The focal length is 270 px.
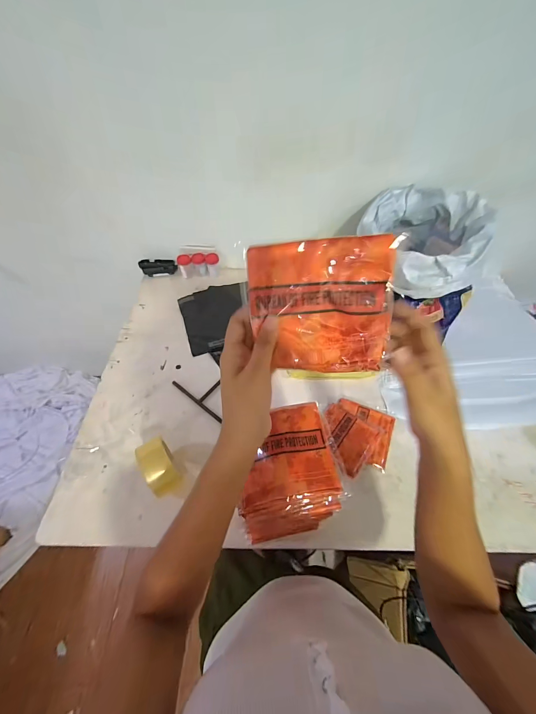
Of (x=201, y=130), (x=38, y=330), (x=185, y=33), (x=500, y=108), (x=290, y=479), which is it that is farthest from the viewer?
(x=38, y=330)

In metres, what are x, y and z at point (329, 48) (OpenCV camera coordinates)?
(0.123, -0.622, 0.550)

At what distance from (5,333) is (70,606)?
4.710 feet

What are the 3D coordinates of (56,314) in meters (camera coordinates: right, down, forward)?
(-1.214, -0.246, 1.564)

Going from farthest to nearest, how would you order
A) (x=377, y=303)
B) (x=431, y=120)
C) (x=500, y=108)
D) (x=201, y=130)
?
(x=431, y=120) → (x=500, y=108) → (x=201, y=130) → (x=377, y=303)

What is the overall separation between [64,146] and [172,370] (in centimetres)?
109.0

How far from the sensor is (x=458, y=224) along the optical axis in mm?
676

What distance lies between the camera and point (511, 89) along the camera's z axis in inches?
36.83

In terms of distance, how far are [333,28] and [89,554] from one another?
72.27 inches

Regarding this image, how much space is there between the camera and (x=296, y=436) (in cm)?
37.2

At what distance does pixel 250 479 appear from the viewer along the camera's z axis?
13.49 inches

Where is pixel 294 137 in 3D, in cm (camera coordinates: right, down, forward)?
(6.3, -51.5, 63.9)

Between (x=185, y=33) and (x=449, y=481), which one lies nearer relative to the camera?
(x=449, y=481)

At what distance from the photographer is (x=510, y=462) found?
0.598 metres

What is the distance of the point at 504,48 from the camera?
3.022 feet

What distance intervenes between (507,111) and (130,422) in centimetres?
157.8

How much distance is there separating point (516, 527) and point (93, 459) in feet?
2.809

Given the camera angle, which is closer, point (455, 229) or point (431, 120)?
point (455, 229)

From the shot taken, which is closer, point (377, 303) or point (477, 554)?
point (377, 303)

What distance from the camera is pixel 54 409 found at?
1.427 meters

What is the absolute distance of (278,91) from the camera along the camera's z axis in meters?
0.597

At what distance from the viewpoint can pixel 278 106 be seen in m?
0.612

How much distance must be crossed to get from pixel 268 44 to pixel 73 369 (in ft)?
5.477
